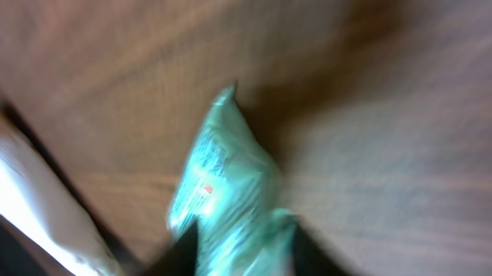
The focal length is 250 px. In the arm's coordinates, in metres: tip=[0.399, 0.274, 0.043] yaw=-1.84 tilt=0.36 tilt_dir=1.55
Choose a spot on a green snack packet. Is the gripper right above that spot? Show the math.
Green snack packet: pixel (224, 196)
Going straight down, the gripper lands at: (250, 213)
Offset right in the picture ≈ -0.011 m
Offset up in the picture ≈ 0.005 m
Picture right, in the arm's axes = (cos(yaw), sin(yaw)) = (cos(-1.84), sin(-1.84)) = (-0.266, -0.964)
Picture up, in the arm's axes = (-sin(yaw), cos(yaw)) = (0.964, -0.266)
Move = offset right · picture right + offset up · picture up = -0.011 · (-0.266, -0.964) + 0.005 · (0.964, -0.266) = (0.008, 0.009) m
Goal = tip + move = (0.399, 0.274) + (0.008, 0.009) = (0.407, 0.283) m
Length of the move = √(0.008² + 0.009²) = 0.012 m
Lined up (within 0.02 m)? 0.012 < 0.02, so yes
